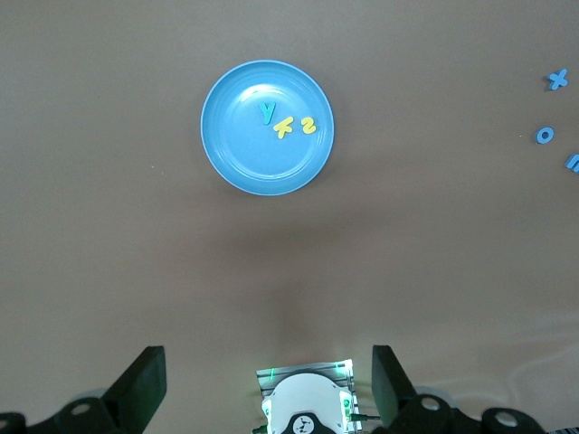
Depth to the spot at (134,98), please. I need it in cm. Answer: 52.4 cm.
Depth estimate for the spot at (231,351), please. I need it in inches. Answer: 27.1 in.
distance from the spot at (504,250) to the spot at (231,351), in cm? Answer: 54.2 cm.
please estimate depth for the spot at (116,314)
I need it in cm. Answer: 65.7 cm.
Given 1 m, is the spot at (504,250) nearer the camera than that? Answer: Yes.
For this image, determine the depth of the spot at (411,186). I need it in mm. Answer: 575 mm.
